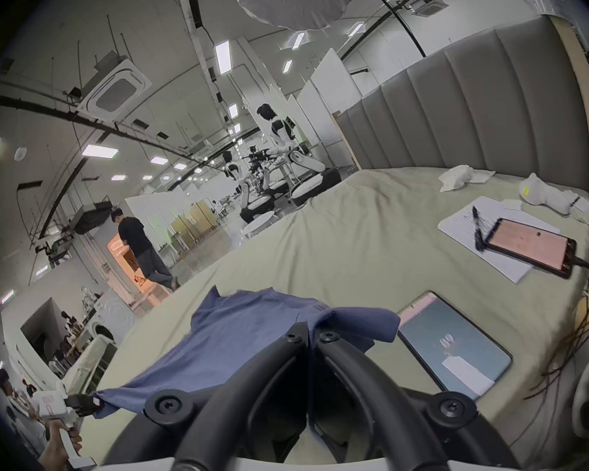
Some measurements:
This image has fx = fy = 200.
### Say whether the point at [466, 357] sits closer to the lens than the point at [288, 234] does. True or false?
true

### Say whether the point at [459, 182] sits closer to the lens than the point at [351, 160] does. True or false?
true

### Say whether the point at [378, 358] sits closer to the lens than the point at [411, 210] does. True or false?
true

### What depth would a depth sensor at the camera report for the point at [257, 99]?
It's 5067 mm away.

